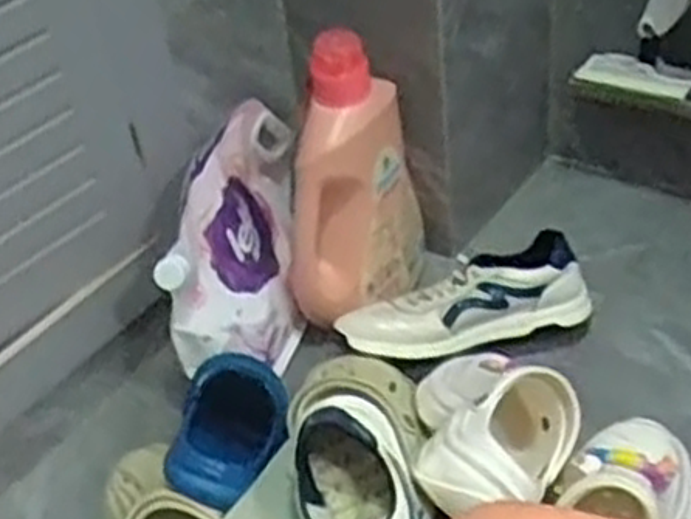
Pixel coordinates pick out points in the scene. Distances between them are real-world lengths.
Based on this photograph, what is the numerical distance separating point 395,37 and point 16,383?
0.549 metres

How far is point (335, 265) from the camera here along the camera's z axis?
1190 mm

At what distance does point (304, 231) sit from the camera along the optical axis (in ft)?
3.847

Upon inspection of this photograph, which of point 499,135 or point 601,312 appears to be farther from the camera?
point 499,135

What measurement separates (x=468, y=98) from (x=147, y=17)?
1.426ft

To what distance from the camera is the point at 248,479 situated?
2.984 feet

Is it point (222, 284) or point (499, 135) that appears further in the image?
point (499, 135)

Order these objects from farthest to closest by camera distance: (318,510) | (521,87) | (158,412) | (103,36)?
(521,87) > (158,412) > (103,36) > (318,510)

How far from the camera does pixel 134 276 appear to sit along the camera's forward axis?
1.189 metres

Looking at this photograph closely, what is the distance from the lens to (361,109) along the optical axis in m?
1.163

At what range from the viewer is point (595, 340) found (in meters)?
1.179

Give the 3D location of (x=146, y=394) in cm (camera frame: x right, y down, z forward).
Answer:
(-22.0, 14.9, 120.4)

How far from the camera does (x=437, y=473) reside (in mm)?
875

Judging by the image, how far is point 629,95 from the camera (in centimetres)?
131.8

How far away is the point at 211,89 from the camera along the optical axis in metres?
1.205

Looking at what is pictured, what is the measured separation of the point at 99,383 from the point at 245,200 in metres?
0.254

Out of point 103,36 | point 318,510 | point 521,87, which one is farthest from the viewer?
point 521,87

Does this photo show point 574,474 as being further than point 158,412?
No

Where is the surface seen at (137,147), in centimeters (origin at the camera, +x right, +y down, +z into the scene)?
(-21.4, -11.4, 113.1)

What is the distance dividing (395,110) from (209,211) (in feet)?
0.786

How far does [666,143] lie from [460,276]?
35.1 centimetres

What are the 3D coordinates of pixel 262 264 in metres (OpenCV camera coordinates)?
(-0.090, 0.005, 1.187)

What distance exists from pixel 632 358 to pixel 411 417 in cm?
29.9
